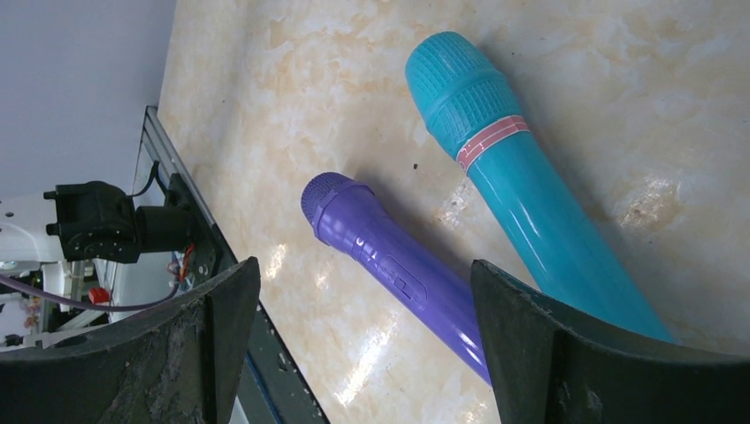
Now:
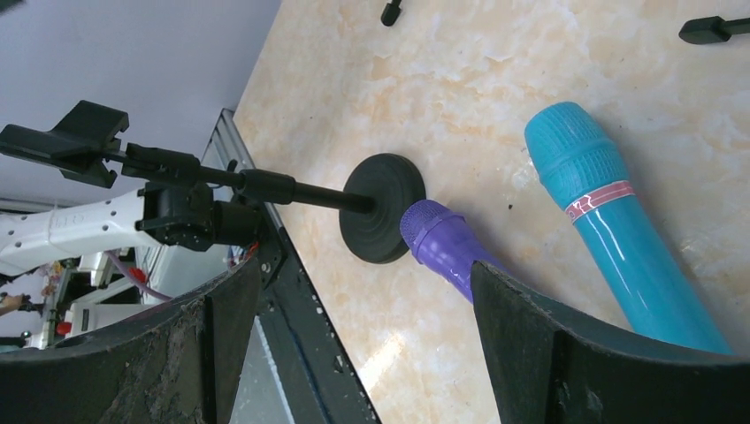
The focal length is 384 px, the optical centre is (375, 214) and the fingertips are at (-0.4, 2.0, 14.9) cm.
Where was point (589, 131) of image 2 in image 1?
[468, 62]
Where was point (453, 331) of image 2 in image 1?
[378, 313]
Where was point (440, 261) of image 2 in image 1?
[342, 239]
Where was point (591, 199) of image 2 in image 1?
[477, 142]
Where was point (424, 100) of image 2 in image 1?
[321, 61]
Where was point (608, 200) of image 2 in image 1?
[496, 141]
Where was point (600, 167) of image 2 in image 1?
[482, 103]
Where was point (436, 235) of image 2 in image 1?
[338, 211]
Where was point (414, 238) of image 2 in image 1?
[312, 217]
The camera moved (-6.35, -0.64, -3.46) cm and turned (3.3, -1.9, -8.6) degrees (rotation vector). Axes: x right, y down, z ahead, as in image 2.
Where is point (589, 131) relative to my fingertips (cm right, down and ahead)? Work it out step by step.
In image 1: (468, 62)
Lens distortion: small
Without the rotation = (468, 62) rotated by (-3.3, 1.9, 8.6) degrees = (499, 102)
Parallax in x = 499 − 589 = -90 px
Pixels from centre = 499 − 375 = 124 px
Depth = (focal length × move right − pixels from centre × move ahead) / parallax = (384 × (-6.35) − 124 × (-3.46)) / (-90) = (-2438.4 − (-429.04)) / (-90) = -2009.36 / (-90) = 22.3 cm
Right of the camera ≈ 12.6 cm
Down from the camera ≈ -4.9 cm
From the fingertips = (right, down, depth) − fingertips = (12.6, -4.9, 22.3) − (-0.4, 2.0, 14.9) = (13.0, -6.9, 7.4) cm
Is that point where the fingertips would close? no
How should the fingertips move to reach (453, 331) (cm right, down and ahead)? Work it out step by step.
In image 1: (378, 313)
Lens distortion: small
Without the rotation = (378, 313) rotated by (-3.3, 1.9, 8.6) degrees = (374, 337)
Parallax in x = 374 − 453 = -79 px
Pixels from centre = 374 − 375 = -1 px
Depth = (focal length × move right − pixels from centre × move ahead) / parallax = (384 × (-6.35) − (-1) × (-3.46)) / (-79) = (-2438.4 − 3.46) / (-79) = -2441.86 / (-79) = 30.9 cm
Right of the camera = (x − centre x) × depth / focal length = (453 − 375) × 30.9 / 384 = 6.3 cm
Down from the camera = (y − centre y) × depth / focal length = (331 − 214) × 30.9 / 384 = 9.4 cm
From the fingertips = (right, down, depth) − fingertips = (6.3, 9.4, 30.9) − (-0.4, 2.0, 14.9) = (6.7, 7.4, 16.0) cm
Is that point where the fingertips would close? no
